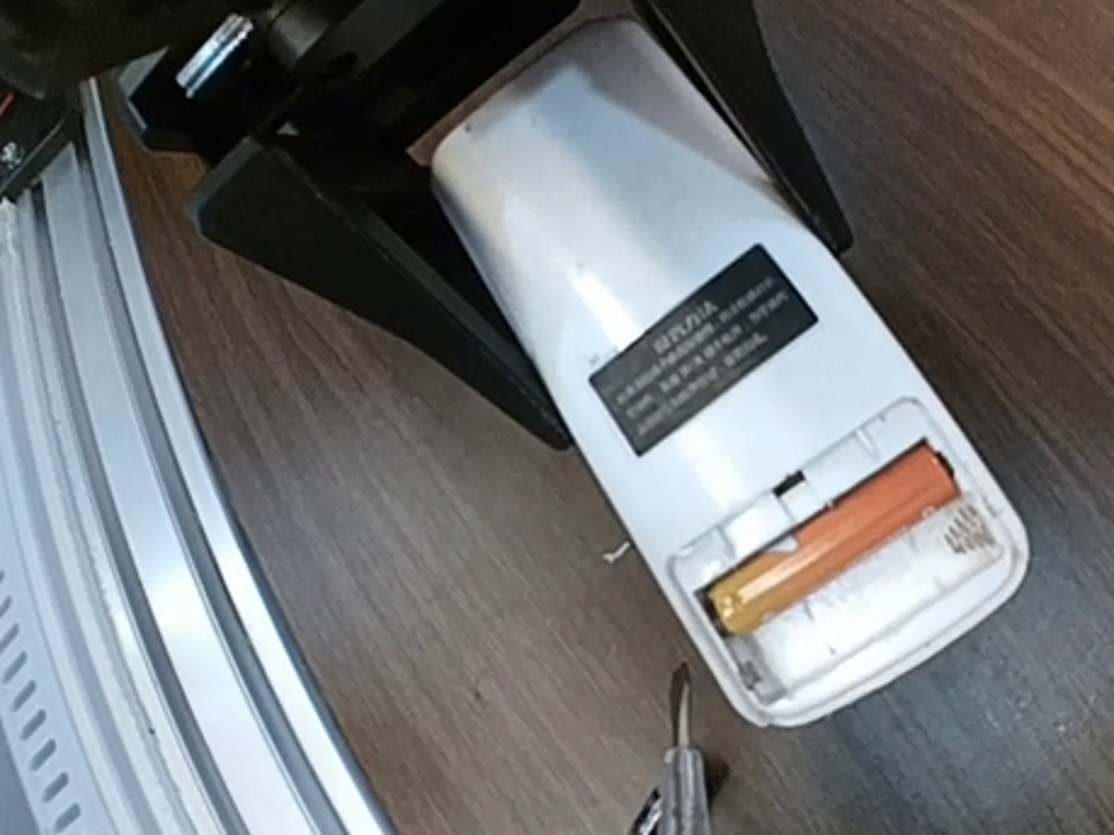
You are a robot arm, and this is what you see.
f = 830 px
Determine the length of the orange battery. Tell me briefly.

around 43 mm

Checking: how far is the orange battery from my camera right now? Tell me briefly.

Estimated at 123 mm.

